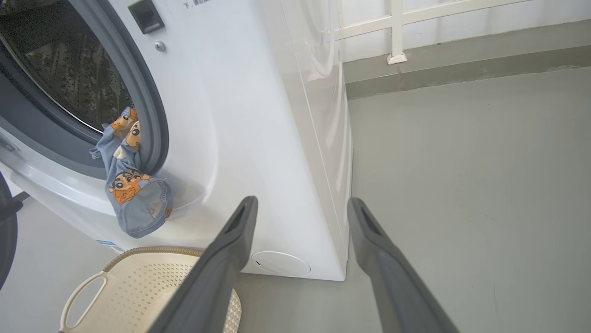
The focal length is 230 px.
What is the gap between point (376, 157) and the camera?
628 mm

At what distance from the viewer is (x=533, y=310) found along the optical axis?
308 millimetres

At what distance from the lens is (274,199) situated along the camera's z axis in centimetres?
26.0

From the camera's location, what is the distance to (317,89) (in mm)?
266

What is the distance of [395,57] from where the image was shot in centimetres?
84.5

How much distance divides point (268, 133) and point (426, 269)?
15.30 inches

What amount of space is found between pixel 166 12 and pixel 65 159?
356mm

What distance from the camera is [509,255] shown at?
37.0cm

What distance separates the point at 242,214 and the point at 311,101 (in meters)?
0.177

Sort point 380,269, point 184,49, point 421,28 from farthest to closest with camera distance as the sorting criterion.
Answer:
1. point 421,28
2. point 184,49
3. point 380,269

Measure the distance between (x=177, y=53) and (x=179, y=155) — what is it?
128mm

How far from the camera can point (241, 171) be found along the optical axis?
238 mm

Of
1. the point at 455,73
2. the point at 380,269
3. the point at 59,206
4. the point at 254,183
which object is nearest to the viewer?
the point at 380,269

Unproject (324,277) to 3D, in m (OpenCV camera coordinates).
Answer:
(0.051, 0.199, 0.399)

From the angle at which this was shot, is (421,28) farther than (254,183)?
Yes

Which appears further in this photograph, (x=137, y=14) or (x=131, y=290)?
(x=131, y=290)

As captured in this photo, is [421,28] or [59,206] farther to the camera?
[421,28]

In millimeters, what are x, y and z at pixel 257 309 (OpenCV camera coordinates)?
(-74, 279, 432)

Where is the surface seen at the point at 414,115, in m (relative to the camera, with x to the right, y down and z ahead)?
(0.376, -0.159, 0.707)

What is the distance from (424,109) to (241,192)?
688 mm

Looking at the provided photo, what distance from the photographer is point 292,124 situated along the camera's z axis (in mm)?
189

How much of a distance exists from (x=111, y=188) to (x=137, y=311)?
1.263 ft

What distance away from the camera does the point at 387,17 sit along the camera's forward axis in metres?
0.757
